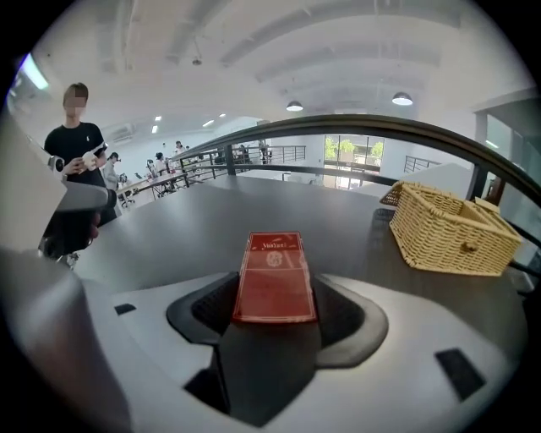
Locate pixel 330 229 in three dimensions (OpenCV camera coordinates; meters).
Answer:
(0.109, 0.032, 0.238)

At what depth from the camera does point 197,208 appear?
0.380m

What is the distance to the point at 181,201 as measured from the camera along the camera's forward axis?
0.449m

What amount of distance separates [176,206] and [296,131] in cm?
60.1

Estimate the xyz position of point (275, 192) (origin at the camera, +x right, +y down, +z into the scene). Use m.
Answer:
(0.001, -0.076, 0.457)

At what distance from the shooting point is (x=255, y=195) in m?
0.444

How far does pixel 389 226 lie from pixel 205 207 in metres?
0.499

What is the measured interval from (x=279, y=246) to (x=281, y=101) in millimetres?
6392

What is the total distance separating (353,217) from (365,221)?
2.8 centimetres

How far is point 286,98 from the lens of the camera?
441.5 centimetres

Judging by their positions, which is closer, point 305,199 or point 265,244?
point 265,244

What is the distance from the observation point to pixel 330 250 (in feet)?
0.626

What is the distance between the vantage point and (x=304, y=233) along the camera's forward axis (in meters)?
0.236

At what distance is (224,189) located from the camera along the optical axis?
1.776 feet

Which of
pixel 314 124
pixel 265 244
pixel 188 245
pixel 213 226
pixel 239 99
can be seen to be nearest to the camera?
pixel 265 244

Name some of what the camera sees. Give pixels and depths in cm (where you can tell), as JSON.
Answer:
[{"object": "red box", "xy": [272, 274], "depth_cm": 9.3}, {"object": "wicker basket", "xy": [452, 227]}]

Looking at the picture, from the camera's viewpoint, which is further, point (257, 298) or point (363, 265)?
point (363, 265)

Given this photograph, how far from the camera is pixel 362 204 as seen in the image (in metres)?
0.316
